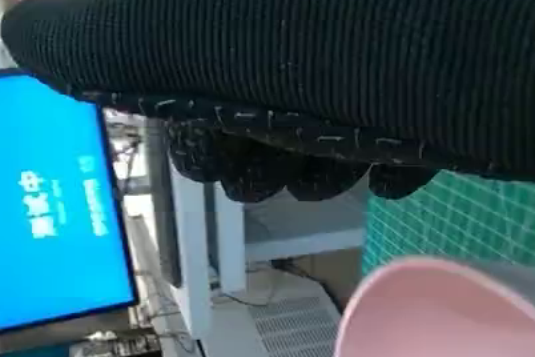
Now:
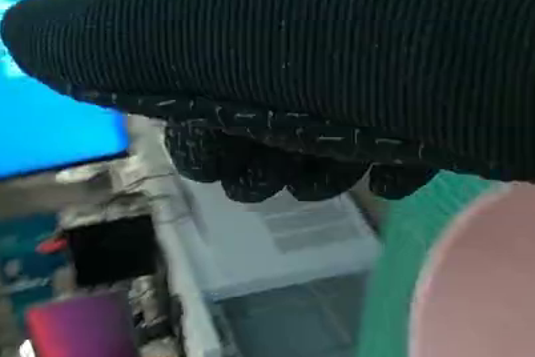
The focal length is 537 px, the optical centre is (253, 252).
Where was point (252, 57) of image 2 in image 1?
on the gripper
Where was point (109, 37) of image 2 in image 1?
on the gripper
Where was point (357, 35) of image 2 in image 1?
on the gripper
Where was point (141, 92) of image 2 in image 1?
on the gripper
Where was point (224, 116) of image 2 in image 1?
on the gripper
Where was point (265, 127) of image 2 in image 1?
on the gripper
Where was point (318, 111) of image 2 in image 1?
on the gripper
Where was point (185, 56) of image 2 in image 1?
on the gripper
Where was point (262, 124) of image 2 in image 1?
on the gripper
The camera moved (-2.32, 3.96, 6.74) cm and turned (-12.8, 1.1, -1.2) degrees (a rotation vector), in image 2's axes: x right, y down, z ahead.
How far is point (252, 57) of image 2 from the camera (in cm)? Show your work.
Same point in image 1: it moves with the camera, so can't triangulate
Estimated depth: about 6.9 cm
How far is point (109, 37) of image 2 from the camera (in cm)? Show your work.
Same point in image 1: it moves with the camera, so can't triangulate
Estimated depth: about 7.6 cm
